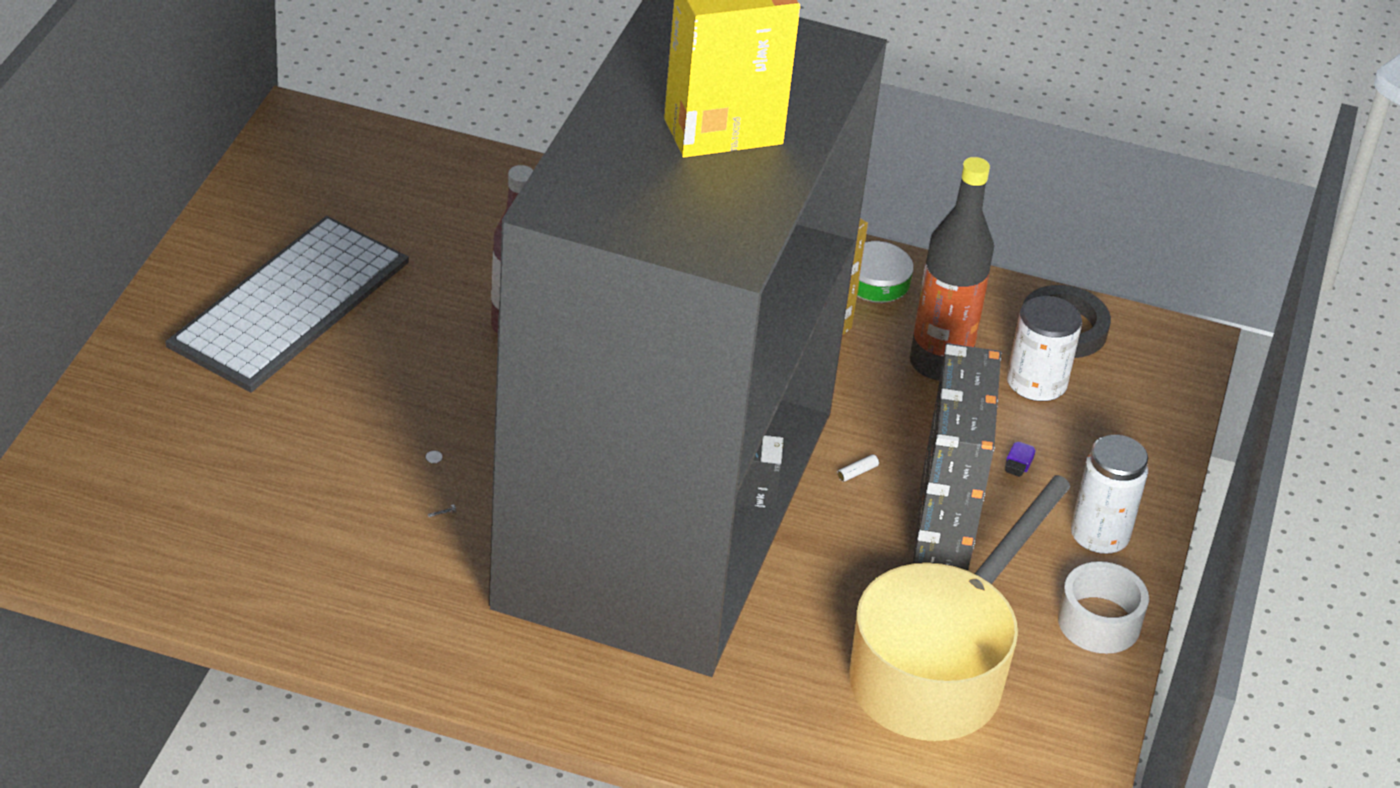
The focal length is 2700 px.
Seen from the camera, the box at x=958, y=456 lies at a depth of 2.89 m.
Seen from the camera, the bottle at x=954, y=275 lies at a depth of 3.16 m.
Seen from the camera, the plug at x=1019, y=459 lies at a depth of 3.16 m.
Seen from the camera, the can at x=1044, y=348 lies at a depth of 3.20 m.
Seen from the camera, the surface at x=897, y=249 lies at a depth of 3.39 m.
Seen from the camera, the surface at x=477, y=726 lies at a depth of 2.82 m.
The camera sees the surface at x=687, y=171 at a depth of 2.65 m.
